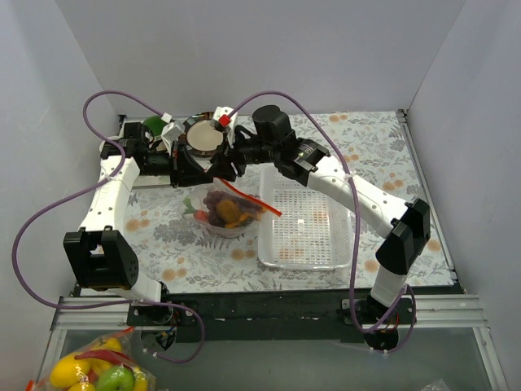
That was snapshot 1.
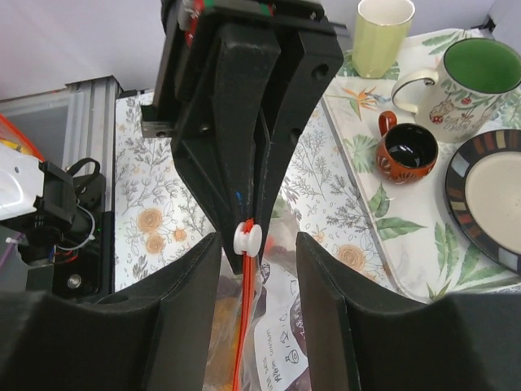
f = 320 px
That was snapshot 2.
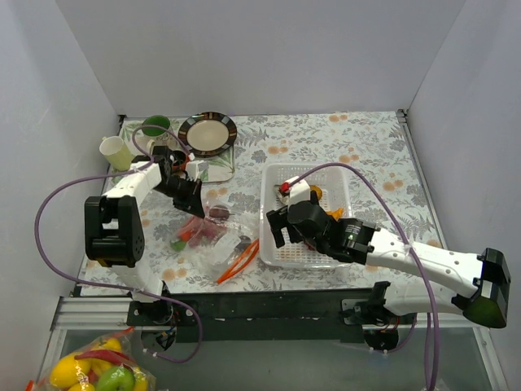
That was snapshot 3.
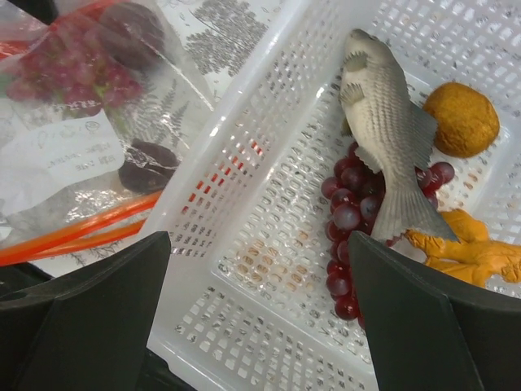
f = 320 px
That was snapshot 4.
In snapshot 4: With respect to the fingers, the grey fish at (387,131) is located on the right.
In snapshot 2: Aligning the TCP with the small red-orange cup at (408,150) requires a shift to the right.
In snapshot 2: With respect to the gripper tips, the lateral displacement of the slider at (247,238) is 0.2 in left.
